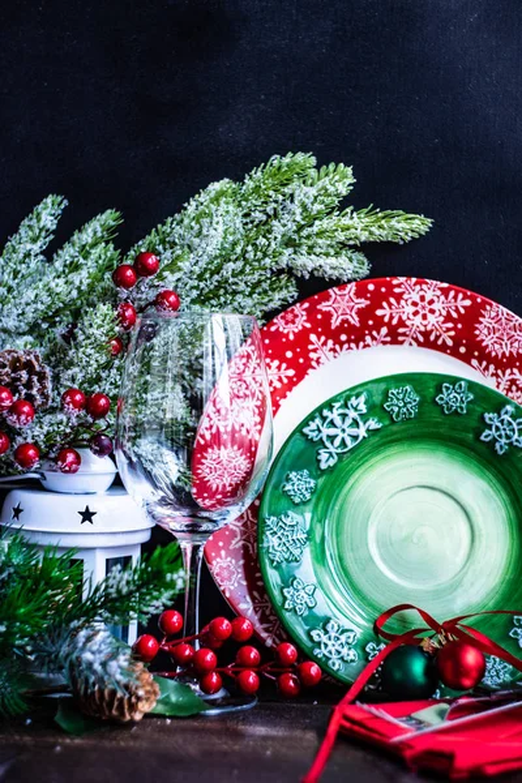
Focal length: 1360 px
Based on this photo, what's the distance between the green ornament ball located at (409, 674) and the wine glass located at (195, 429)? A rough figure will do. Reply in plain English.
Straight line: 173 millimetres.
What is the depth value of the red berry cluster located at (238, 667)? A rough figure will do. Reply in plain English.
Somewhere near 763 millimetres.
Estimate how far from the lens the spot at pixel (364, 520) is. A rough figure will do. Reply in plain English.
Roughly 818 millimetres from the viewpoint.
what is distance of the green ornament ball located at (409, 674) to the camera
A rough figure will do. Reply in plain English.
Estimated at 727 millimetres.
